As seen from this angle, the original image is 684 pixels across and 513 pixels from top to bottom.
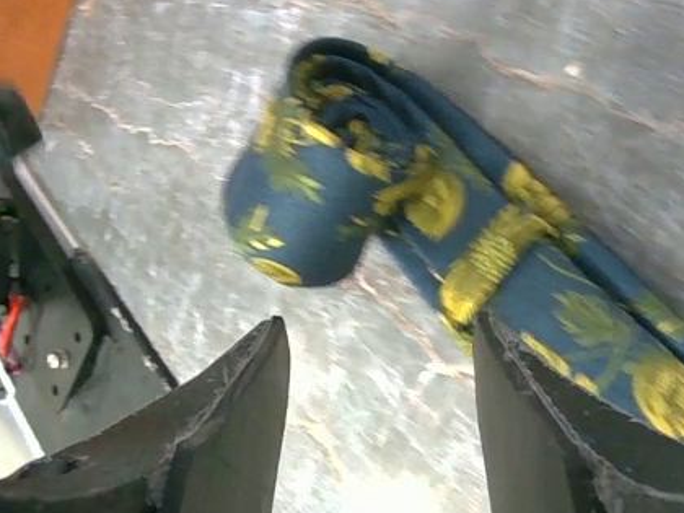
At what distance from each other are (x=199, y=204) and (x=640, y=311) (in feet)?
0.664

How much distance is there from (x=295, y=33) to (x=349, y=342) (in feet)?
0.400

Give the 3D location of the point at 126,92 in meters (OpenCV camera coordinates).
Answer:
(-0.107, -0.082, 0.357)

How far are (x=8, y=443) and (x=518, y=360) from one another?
1.375 feet

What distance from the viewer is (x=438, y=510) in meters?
0.239

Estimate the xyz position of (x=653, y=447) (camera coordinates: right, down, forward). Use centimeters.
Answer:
(3.7, 2.2, 8.0)

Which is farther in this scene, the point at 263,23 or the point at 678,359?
the point at 263,23

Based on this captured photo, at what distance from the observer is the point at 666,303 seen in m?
0.186

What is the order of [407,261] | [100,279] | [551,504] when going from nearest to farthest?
[551,504], [407,261], [100,279]

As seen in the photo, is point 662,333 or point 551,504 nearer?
point 551,504

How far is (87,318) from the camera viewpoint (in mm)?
369

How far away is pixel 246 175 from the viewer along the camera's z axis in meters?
0.203

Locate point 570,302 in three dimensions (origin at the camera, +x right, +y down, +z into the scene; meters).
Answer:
(0.063, 0.013, 0.191)

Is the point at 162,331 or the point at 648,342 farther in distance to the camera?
the point at 162,331

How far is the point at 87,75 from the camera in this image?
380mm

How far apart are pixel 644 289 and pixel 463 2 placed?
0.357 ft

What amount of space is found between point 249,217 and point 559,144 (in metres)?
0.093

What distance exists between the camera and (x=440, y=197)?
0.221 metres

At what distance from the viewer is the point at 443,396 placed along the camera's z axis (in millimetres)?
236

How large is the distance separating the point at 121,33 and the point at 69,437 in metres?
0.217

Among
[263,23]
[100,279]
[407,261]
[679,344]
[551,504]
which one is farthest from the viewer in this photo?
[100,279]

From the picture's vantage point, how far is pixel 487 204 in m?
0.209

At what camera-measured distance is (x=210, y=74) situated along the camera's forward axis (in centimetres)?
31.2
